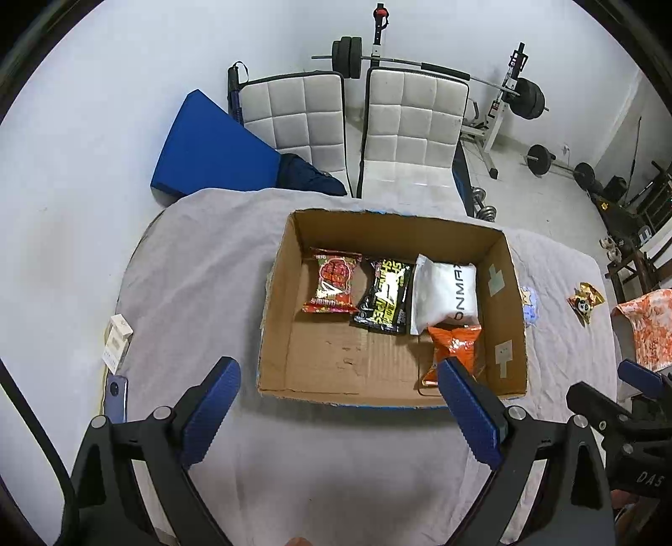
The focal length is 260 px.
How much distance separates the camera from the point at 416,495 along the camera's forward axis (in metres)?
0.276

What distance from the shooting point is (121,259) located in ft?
1.302

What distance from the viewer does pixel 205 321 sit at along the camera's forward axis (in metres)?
0.389

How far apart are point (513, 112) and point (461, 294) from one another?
1.956 m

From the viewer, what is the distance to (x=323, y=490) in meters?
0.285

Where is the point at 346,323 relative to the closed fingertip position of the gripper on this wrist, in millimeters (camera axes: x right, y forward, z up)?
(12, 266, -26)

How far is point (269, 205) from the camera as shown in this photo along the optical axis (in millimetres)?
492

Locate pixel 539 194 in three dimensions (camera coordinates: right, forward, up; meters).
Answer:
(1.712, 1.591, 0.769)

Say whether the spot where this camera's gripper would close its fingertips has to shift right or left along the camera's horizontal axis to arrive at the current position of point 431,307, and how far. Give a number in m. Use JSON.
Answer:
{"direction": "right", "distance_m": 0.133}

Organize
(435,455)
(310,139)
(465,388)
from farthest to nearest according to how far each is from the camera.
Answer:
(310,139), (435,455), (465,388)

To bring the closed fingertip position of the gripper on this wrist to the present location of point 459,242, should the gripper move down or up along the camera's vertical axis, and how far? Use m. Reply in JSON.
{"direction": "up", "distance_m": 0.104}

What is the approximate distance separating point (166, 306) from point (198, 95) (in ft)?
1.796

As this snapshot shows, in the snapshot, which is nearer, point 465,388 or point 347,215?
point 465,388

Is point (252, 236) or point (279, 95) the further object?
point (279, 95)

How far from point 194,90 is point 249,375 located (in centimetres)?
74.6

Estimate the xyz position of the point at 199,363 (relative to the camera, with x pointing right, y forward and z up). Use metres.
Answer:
(-0.227, 0.360, -0.130)

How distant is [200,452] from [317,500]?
1.100 ft

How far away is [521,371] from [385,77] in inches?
38.18

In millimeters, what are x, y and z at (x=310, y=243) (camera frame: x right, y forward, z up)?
(-48, 432, 69)

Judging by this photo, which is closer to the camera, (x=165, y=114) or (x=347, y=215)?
(x=347, y=215)

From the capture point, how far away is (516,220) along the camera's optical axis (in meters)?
1.445

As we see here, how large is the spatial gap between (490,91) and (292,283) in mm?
2275

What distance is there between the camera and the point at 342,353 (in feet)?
1.235

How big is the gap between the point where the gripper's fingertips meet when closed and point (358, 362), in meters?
0.256

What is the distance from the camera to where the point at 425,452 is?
1.007 feet

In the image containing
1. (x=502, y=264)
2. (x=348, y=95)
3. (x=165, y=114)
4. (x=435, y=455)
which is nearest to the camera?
(x=435, y=455)

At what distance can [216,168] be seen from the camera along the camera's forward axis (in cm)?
59.4
